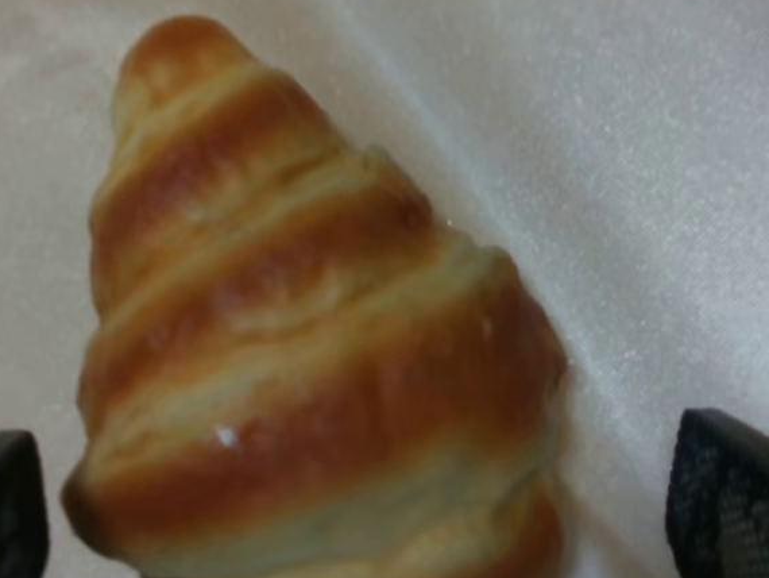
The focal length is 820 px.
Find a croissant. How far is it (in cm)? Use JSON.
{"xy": [309, 347], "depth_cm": 11.0}
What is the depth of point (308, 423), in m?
0.11
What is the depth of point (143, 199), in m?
0.12
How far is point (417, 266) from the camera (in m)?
0.12
